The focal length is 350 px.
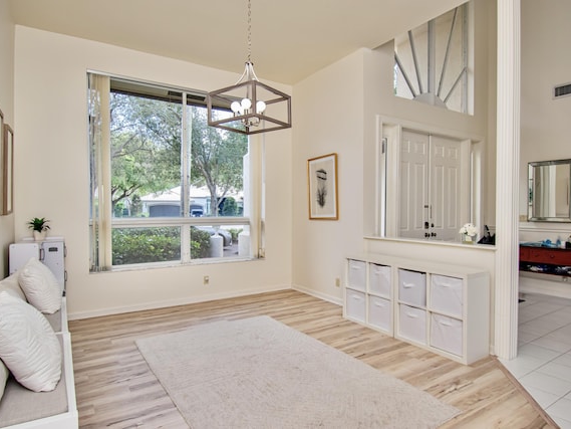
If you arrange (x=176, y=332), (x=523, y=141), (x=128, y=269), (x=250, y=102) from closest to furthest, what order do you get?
(x=250, y=102) → (x=176, y=332) → (x=128, y=269) → (x=523, y=141)

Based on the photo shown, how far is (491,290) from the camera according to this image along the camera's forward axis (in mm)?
3187

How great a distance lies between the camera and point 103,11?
3.62 m

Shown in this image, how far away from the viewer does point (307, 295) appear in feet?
17.4

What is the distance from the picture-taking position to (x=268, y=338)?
3507 mm

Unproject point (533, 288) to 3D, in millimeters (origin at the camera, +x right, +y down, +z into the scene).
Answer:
(3918, 1174, 5564)

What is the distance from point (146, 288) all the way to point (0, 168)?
231 cm

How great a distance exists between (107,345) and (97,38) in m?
3.52

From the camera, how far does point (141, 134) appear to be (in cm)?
464

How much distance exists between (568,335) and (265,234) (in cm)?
388

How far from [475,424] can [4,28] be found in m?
4.93

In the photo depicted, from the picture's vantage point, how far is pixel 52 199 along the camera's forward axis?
4.03 metres

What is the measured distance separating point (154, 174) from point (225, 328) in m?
2.30

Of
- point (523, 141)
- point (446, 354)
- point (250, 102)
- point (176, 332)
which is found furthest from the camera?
point (523, 141)

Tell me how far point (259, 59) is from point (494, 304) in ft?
13.2

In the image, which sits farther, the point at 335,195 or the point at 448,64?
the point at 448,64

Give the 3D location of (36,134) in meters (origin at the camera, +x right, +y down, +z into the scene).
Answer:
(-2.83, -0.91, 3.97)

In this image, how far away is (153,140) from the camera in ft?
15.5

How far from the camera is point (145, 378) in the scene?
2.70 metres

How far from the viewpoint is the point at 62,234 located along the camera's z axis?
4087 mm

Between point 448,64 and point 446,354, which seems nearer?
point 446,354

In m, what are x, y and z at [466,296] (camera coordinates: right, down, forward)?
(1.53, 0.69, 2.97)

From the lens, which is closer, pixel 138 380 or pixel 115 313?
pixel 138 380
